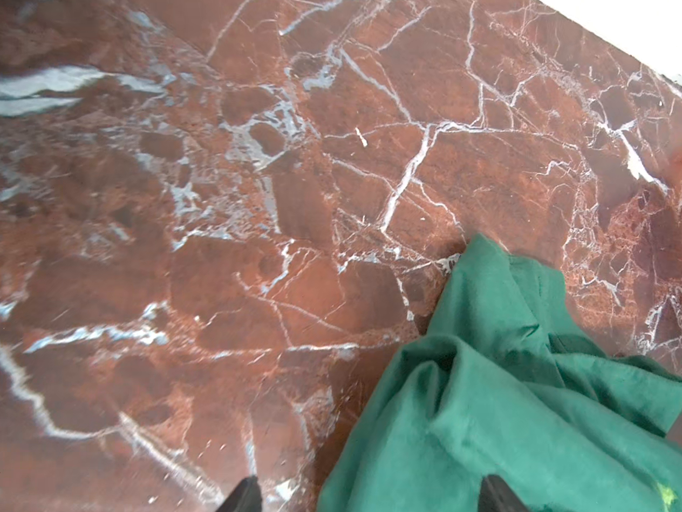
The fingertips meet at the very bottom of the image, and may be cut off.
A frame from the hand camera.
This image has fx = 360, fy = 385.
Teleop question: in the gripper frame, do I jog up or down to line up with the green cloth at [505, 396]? down
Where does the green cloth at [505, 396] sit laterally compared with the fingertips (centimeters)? 6.5 cm right
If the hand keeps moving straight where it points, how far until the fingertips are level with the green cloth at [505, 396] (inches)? 2.9 in
